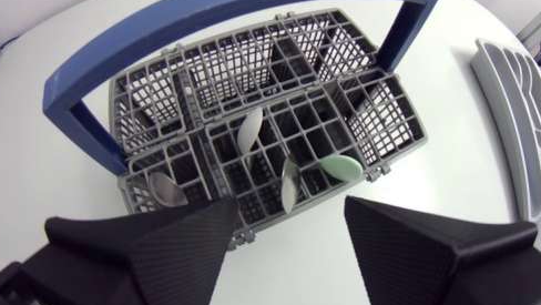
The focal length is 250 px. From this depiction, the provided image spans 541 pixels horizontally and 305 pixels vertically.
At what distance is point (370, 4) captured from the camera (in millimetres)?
378

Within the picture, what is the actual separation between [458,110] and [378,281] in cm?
38.4

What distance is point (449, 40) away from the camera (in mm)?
375

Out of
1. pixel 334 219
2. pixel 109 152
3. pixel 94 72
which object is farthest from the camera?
pixel 334 219

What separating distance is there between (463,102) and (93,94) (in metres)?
0.586

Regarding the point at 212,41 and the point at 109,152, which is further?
the point at 212,41

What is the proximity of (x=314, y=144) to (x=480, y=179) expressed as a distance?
31.8cm

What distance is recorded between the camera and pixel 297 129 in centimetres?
17.1

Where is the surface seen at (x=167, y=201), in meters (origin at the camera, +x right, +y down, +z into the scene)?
(-0.059, 0.028, 0.135)

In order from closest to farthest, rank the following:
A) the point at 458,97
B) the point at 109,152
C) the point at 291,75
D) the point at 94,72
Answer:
the point at 94,72 → the point at 109,152 → the point at 291,75 → the point at 458,97

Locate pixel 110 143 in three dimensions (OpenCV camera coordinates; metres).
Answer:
(-0.095, -0.004, 0.127)

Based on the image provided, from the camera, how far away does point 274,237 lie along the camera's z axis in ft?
0.838

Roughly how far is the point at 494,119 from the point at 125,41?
1.717 ft

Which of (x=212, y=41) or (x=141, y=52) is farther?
(x=212, y=41)

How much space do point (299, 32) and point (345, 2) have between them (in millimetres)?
270

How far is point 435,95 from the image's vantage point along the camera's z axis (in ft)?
1.068

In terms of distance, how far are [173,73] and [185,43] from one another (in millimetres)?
189

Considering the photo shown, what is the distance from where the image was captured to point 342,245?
25.6 cm

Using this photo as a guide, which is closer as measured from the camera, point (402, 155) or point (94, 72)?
point (94, 72)

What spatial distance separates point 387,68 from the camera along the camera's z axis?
0.177 metres

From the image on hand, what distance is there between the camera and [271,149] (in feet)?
0.528

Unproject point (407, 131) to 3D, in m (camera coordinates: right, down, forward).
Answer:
(0.102, -0.015, 0.168)

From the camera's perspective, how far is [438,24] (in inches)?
15.21
